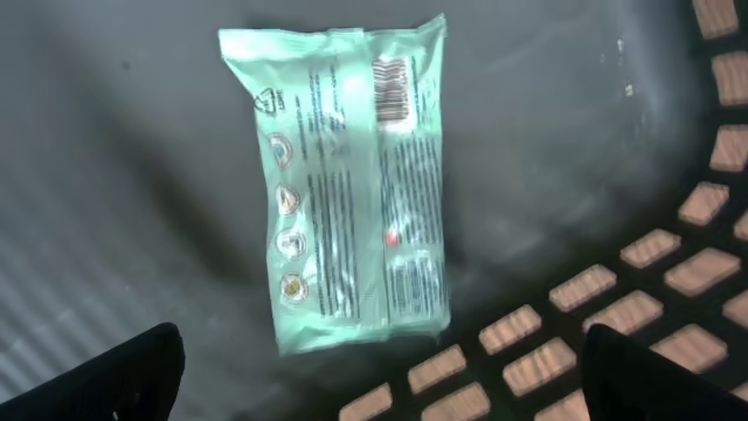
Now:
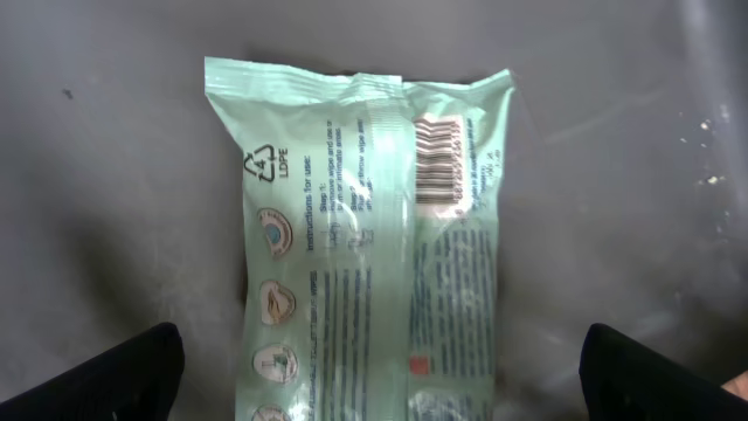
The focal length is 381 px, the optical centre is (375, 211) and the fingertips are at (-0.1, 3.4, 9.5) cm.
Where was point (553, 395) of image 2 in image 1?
[504, 265]
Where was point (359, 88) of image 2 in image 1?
[331, 41]
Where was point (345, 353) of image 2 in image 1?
[338, 232]
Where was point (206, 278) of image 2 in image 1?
[239, 191]
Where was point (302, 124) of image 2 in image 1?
[291, 72]
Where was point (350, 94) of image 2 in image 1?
[325, 45]
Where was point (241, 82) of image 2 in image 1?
[247, 46]
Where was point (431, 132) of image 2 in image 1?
[385, 68]
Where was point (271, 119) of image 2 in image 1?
[270, 71]
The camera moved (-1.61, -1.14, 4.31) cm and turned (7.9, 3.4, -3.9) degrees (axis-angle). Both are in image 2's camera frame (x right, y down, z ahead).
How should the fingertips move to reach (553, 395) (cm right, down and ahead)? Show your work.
Match in image 1: (504, 265)
Lens distortion: small
Without the rotation = (504, 265) rotated by (-7.9, -3.4, 3.9) degrees = (477, 327)
Disparity in x = 477 - 553 = -76 px
Pixels from centre = 477 - 375 = 102 px
Depth = (focal length * move right - pixels from centre * move ahead) / disparity = (381 * (-1.61) - 102 * 4.31) / (-76) = (-613.41 - 439.62) / (-76) = -1053.03 / (-76) = 13.9 cm
Right of the camera = (x - centre x) * depth / focal length = (553 - 375) * 13.9 / 381 = 6.5 cm
Down from the camera = (y - centre y) * depth / focal length = (395 - 211) * 13.9 / 381 = 6.7 cm
From the fingertips = (right, down, depth) - fingertips = (6.5, 6.7, 13.9) - (-0.1, 3.4, 9.5) = (6.6, 3.3, 4.4) cm
If I closed now, would that point be between the fingertips? no
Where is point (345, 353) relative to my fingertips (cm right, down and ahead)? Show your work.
Match in image 1: (338, 232)
Lens distortion: small
Without the rotation = (338, 232) rotated by (-7.9, -3.4, 3.9) degrees = (311, 282)
Disparity in y = 282 - 353 = -71 px
Pixels from centre = 282 - 211 = 71 px
Depth = (focal length * move down - pixels from centre * move ahead) / disparity = (381 * (-1.14) - 71 * 4.31) / (-71) = (-434.34 - 306.01) / (-71) = -740.35 / (-71) = 10.4 cm
Right of the camera = (x - centre x) * depth / focal length = (345 - 375) * 10.4 / 381 = -0.8 cm
Down from the camera = (y - centre y) * depth / focal length = (353 - 211) * 10.4 / 381 = 3.9 cm
From the fingertips = (right, down, depth) - fingertips = (-0.8, 3.9, 10.4) - (-0.1, 3.4, 9.5) = (-0.7, 0.5, 0.9) cm
If I closed now, would that point be between the fingertips? maybe
